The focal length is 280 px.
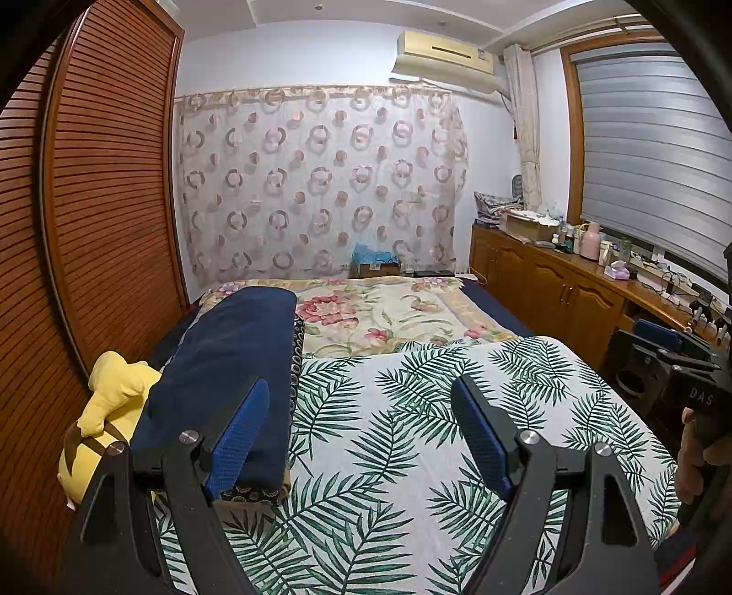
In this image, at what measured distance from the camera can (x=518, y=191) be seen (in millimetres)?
1956

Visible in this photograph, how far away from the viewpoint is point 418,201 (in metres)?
2.019

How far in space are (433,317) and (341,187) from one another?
1.273 meters

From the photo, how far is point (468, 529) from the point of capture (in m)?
0.187

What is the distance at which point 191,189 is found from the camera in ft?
5.594

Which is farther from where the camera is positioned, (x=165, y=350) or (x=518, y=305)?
(x=518, y=305)

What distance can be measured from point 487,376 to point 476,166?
2186mm

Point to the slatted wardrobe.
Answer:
[106, 182]

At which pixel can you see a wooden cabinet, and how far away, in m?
(549, 283), 1.406 m

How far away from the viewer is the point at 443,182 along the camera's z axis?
197.6 centimetres

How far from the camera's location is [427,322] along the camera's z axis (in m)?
1.088

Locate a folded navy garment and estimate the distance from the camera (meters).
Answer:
(228, 357), 0.270 meters

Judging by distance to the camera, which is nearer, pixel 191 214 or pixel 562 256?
pixel 562 256

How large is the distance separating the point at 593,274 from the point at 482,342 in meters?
0.824

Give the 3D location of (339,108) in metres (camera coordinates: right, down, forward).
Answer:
(-0.138, -1.439, 1.664)

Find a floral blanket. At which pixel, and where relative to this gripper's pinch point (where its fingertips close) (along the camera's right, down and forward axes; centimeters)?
[389,315], offset (12.3, -0.7, 100.4)

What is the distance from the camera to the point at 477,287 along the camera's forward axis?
4.816 feet

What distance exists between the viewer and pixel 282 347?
0.306m

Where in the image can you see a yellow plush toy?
(109, 398)

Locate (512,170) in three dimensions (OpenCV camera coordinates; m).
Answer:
(1.369, -1.226, 2.026)

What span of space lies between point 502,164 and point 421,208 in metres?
0.906

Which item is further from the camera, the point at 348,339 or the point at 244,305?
the point at 348,339
